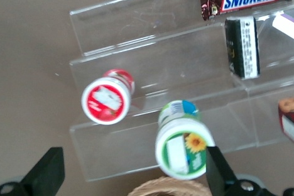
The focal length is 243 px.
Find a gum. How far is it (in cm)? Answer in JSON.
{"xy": [182, 141], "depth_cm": 21.9}
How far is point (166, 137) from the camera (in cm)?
21.9
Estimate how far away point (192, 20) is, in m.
0.427
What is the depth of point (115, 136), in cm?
31.4
